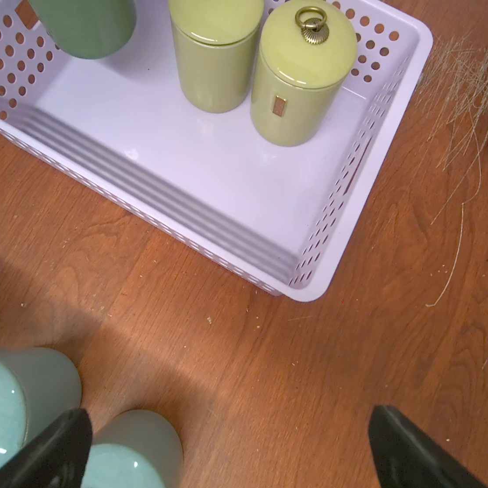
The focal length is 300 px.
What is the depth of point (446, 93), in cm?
33.6
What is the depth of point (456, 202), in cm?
31.0
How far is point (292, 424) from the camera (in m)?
0.260
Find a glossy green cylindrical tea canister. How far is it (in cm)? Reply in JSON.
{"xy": [89, 28], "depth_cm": 22.8}
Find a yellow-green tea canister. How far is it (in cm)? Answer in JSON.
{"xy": [308, 39], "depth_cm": 22.6}
